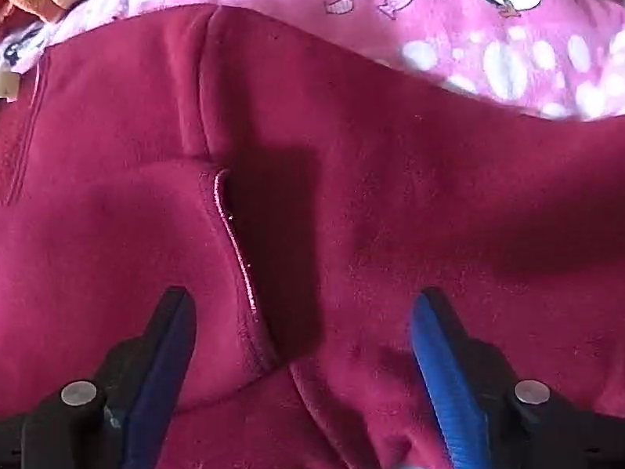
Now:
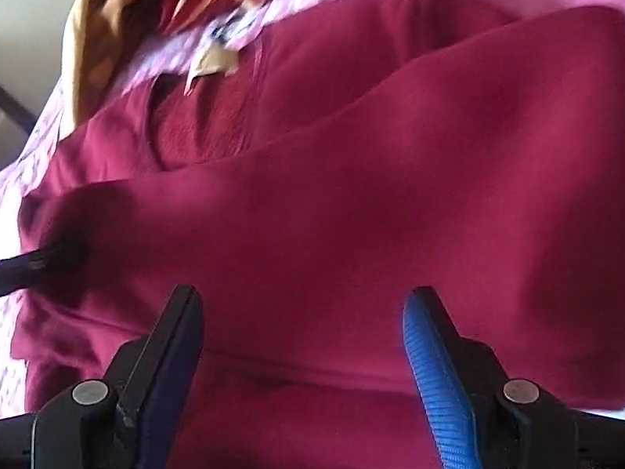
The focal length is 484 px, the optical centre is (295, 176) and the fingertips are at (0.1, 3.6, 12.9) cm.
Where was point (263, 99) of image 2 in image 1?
[37, 136]
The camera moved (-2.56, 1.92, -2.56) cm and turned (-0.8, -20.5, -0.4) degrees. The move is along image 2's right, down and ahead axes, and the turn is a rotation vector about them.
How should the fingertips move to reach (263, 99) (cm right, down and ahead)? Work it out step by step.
In image 1: (37, 136)
Lens distortion: too large to triangulate
Depth ≈ 26.3 cm
Right of the camera = (x − centre x) × depth ÷ focal length = (263 − 295) × 26.3 ÷ 484 = -1.7 cm
Down from the camera = (y − centre y) × depth ÷ focal length = (99 − 176) × 26.3 ÷ 484 = -4.2 cm
Offset = (right, down, depth) − fingertips = (-1.7, -4.2, 26.3) − (0.1, 3.6, 12.9) = (-1.8, -7.8, 13.4) cm
If I closed now, would that point be between the fingertips? no
